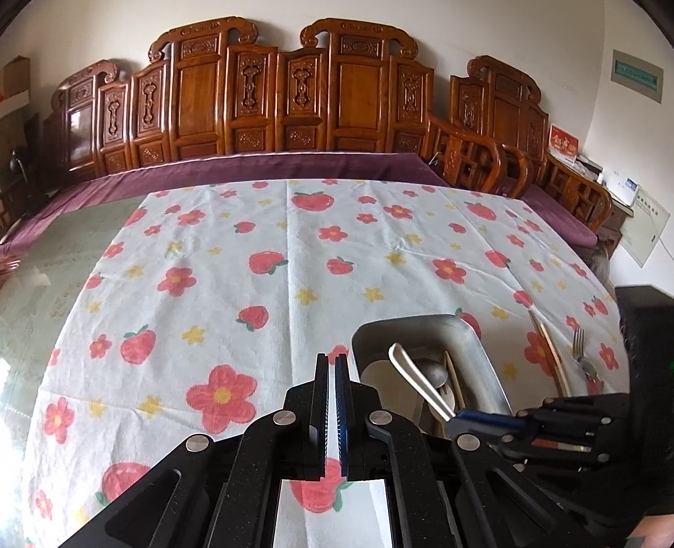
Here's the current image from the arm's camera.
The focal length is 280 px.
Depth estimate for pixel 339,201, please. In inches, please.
20.6 in
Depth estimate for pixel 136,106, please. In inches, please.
34.6 in
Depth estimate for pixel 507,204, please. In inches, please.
25.8 in
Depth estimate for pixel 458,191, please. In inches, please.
25.5 in
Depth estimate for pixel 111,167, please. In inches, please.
38.4 in
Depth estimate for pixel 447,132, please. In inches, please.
37.8 in
